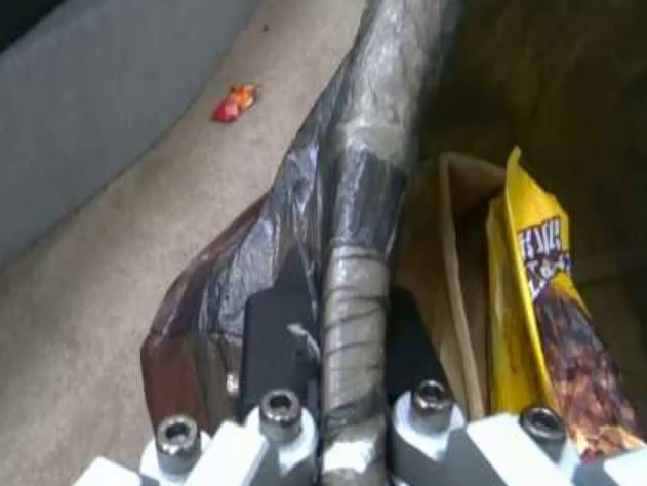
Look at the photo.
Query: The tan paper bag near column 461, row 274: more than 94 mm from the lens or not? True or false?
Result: True.
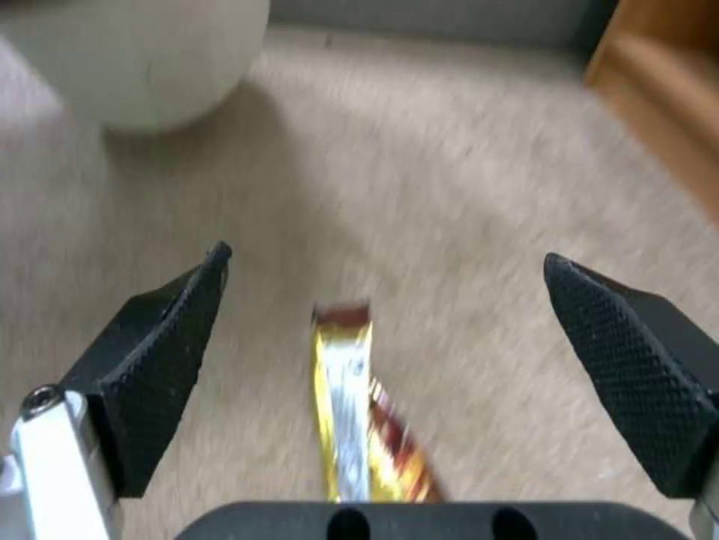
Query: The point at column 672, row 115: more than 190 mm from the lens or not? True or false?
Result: True.
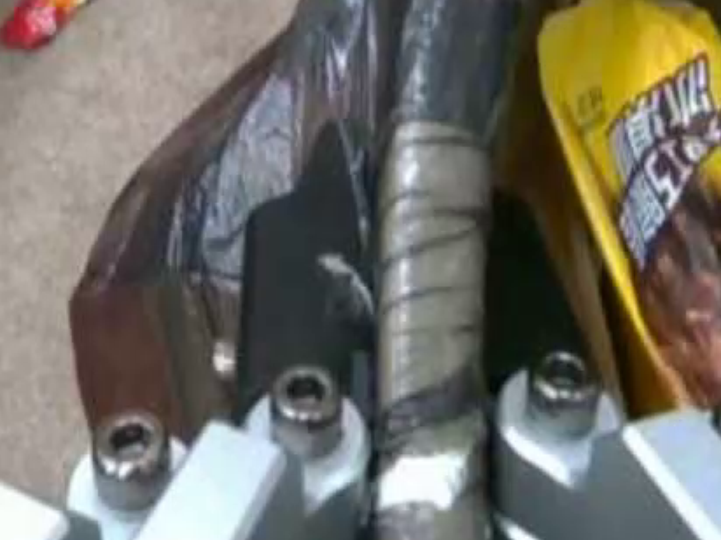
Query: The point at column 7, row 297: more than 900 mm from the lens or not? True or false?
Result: False.
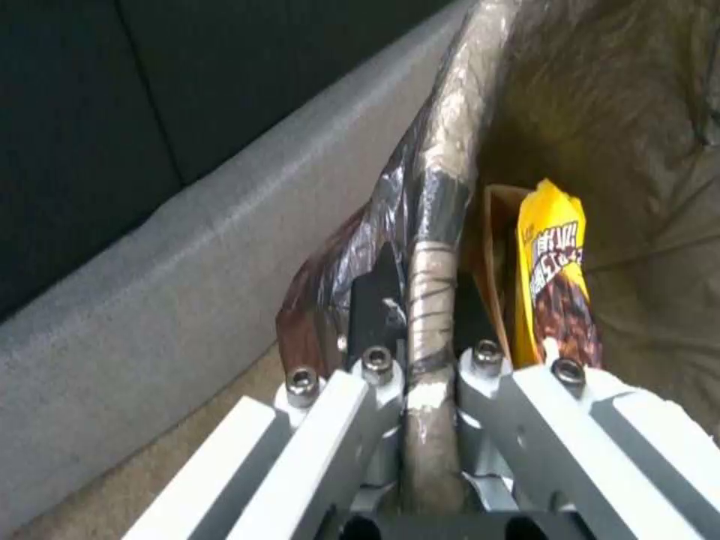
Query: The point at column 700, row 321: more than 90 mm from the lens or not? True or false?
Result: True.
